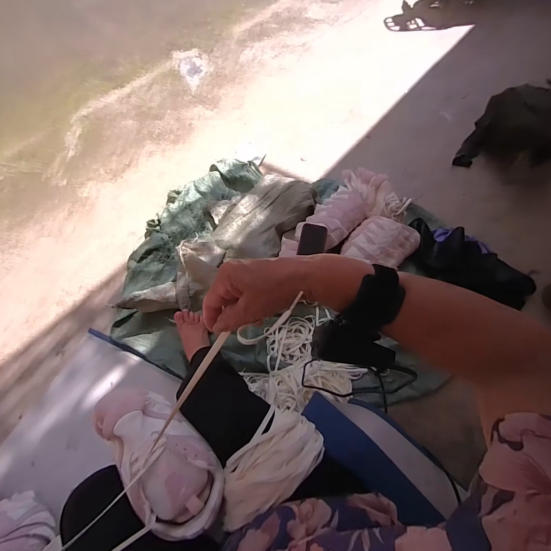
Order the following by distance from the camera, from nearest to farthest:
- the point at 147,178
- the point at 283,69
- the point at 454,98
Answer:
the point at 147,178 < the point at 454,98 < the point at 283,69

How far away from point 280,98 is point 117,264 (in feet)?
4.062

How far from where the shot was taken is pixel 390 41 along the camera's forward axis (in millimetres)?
1964

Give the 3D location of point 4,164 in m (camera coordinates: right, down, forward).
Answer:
(-1.236, -0.504, 1.333)

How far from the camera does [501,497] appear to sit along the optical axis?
7.01 inches

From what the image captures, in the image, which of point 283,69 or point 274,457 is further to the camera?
point 283,69

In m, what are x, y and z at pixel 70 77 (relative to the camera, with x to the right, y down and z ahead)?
(-1.176, -1.132, 1.678)

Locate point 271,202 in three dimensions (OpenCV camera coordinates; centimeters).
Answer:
(-1.4, -27.3, 110.2)

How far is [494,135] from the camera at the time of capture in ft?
4.237

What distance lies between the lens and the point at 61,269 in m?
1.043

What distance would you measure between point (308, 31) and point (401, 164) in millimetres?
1413

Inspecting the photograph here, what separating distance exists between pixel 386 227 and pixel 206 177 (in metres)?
0.778

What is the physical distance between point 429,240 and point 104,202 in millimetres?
1301

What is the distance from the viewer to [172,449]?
426mm

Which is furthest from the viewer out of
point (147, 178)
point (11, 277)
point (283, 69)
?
point (283, 69)

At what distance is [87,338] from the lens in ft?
3.037

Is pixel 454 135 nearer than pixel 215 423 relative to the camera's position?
No

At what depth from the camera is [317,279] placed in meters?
0.252

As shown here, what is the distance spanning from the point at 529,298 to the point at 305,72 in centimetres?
164.7

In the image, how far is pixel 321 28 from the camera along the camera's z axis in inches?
80.16

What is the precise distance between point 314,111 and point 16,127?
1.503m

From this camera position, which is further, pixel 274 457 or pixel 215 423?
pixel 215 423

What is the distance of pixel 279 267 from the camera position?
0.258 m
